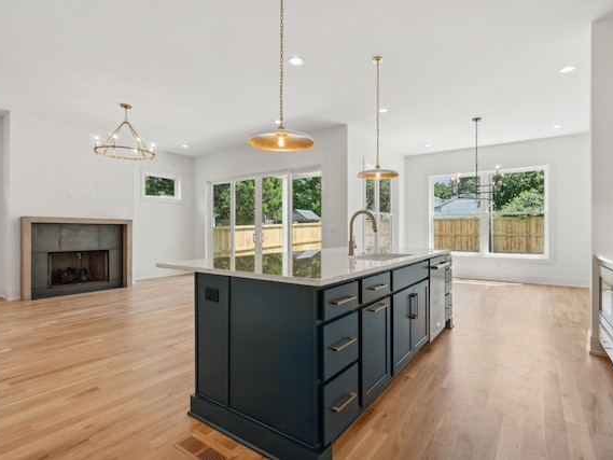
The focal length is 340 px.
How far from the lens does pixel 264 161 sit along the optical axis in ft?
22.9

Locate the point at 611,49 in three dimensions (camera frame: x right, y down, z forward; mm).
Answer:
(2620, -1554, 2826)

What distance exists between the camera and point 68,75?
4011 millimetres

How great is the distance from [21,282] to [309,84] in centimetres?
528

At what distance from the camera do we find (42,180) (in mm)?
5560

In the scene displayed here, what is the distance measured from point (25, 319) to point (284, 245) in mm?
4173

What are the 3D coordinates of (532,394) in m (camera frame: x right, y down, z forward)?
(1.50, 1.09, 2.19)

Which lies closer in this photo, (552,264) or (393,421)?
(393,421)

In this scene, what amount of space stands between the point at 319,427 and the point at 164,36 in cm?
347

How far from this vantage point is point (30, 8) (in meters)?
2.81

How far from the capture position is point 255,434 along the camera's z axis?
170cm

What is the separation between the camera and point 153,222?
746 cm

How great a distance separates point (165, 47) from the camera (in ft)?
11.1

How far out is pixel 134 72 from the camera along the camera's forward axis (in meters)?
3.91

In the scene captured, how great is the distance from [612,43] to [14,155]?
7.55 metres

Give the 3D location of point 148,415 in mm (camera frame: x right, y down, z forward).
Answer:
(-932, 1094, 2002)

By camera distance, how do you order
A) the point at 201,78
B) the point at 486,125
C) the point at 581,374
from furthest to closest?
the point at 486,125
the point at 201,78
the point at 581,374

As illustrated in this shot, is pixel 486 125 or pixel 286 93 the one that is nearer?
pixel 286 93

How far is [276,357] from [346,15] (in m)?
2.77

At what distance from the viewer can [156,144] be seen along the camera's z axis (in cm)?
715

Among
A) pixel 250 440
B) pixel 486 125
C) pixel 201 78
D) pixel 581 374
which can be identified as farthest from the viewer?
pixel 486 125

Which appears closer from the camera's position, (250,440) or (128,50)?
(250,440)

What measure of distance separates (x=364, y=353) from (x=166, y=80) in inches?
155
